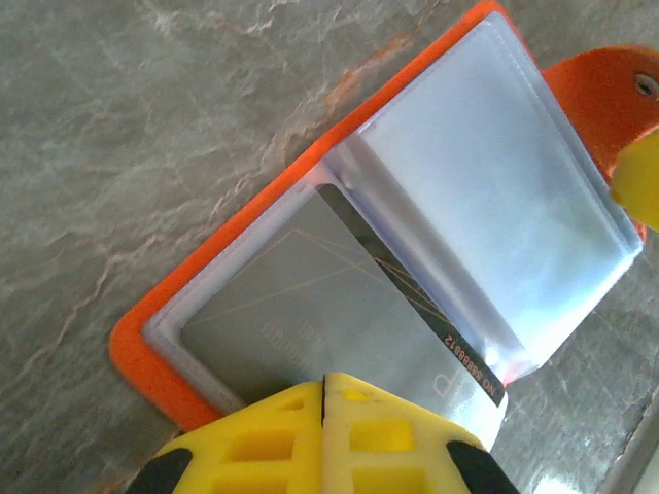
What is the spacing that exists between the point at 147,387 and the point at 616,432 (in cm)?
19.3

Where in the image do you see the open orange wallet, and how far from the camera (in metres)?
[144, 365], 0.084 metres

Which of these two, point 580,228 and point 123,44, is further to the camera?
point 580,228

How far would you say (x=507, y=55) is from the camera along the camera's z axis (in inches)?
4.67

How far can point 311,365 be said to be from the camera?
0.318ft

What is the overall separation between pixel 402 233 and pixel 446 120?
0.035 metres

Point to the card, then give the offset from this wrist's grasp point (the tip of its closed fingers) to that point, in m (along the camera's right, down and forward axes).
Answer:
(339, 328), offset (0.002, -0.015, 0.008)

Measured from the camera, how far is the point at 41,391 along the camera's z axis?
2.97 inches

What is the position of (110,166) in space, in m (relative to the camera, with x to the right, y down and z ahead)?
(-0.047, -0.018, 0.089)

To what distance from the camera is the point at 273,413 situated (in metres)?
0.074

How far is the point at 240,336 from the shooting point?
9.1cm

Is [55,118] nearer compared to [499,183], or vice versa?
[55,118]

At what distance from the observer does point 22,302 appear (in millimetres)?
76

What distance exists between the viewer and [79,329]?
0.264ft

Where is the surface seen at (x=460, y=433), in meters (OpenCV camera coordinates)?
(0.022, 0.030, 0.065)

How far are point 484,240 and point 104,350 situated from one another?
0.102 m

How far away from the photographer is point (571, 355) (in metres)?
0.167

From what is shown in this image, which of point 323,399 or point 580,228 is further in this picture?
point 580,228

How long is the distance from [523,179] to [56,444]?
0.133m
